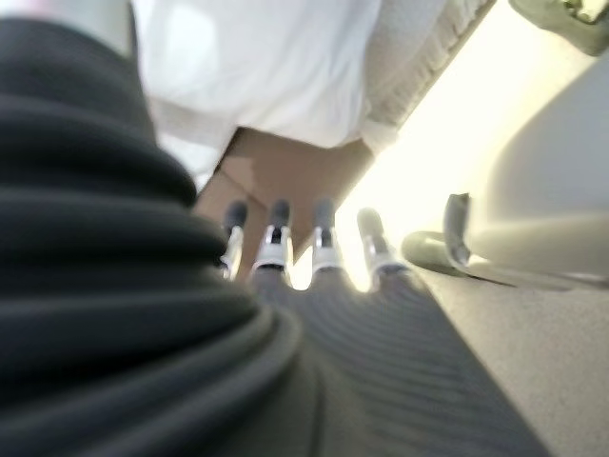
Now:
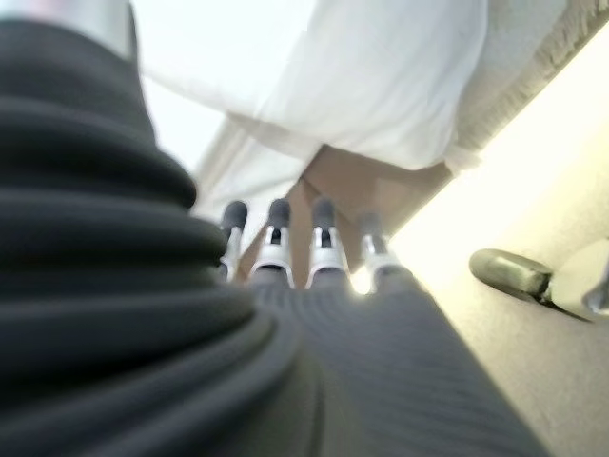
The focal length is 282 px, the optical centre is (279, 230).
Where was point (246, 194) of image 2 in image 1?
hidden
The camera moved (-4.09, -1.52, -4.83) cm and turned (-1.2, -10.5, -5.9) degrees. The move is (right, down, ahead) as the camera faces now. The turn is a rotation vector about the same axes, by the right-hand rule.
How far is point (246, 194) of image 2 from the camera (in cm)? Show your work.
Match in image 1: hidden, so can't triangulate
Depth ≈ 45.5 cm
